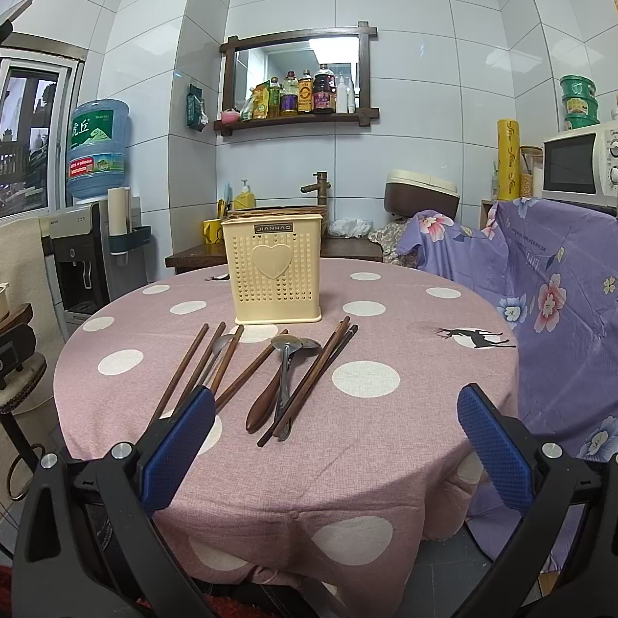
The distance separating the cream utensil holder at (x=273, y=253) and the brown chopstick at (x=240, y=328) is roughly 11.6 cm.
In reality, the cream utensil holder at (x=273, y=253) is 12.9 cm wide.
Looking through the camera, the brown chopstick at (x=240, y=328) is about 41.4 cm away.
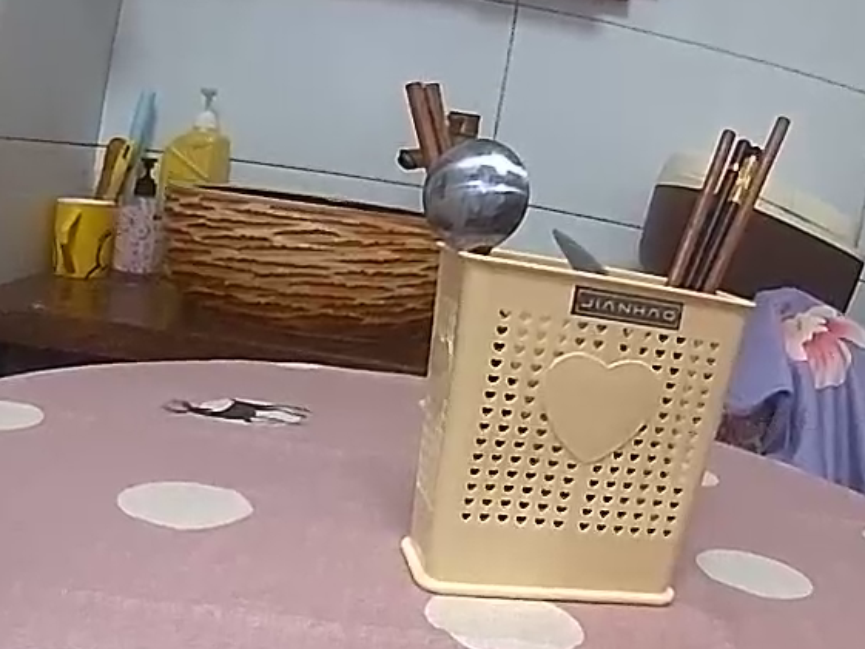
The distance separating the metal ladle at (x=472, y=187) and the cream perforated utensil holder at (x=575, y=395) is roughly 10.2 cm.
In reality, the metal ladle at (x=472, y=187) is 4.7 cm wide.
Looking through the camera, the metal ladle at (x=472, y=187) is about 39.7 cm away.
